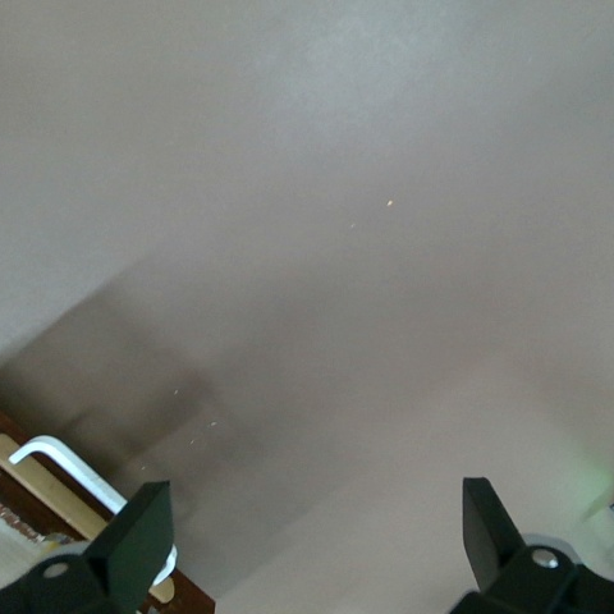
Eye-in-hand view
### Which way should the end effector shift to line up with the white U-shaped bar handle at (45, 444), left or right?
left

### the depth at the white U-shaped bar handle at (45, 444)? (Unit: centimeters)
39.0 cm

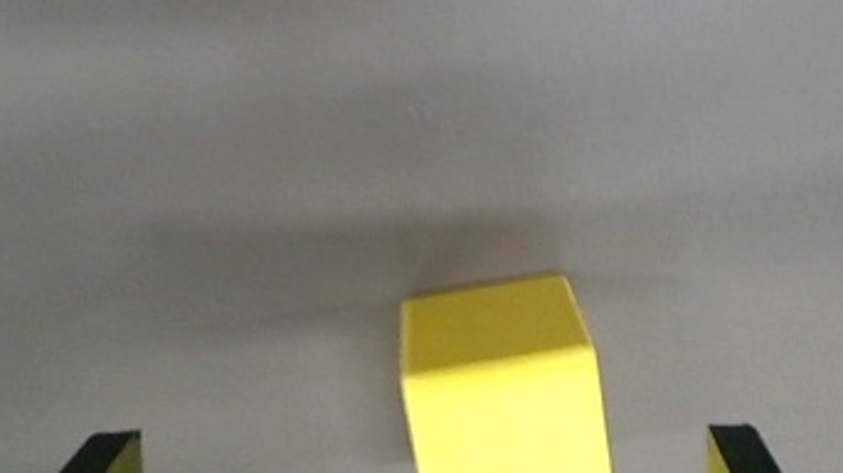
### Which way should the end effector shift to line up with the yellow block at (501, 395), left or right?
right

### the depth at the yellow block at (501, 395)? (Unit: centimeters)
22.9 cm

